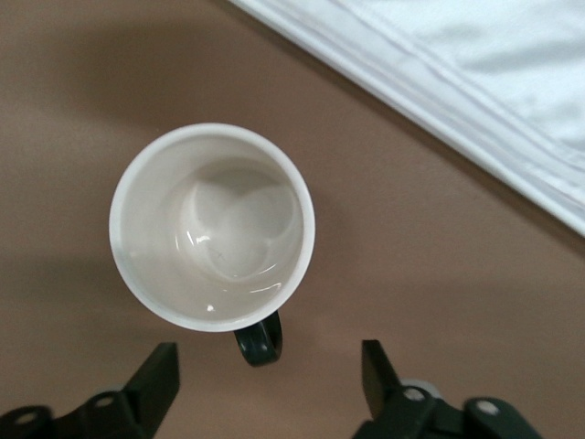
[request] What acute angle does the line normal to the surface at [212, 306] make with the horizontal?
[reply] 0°
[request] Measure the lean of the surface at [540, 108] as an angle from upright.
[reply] 89°
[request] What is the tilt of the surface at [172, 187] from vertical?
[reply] 5°
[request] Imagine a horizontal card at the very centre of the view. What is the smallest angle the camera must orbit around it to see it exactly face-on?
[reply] 3°
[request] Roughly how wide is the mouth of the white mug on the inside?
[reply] 8 centimetres
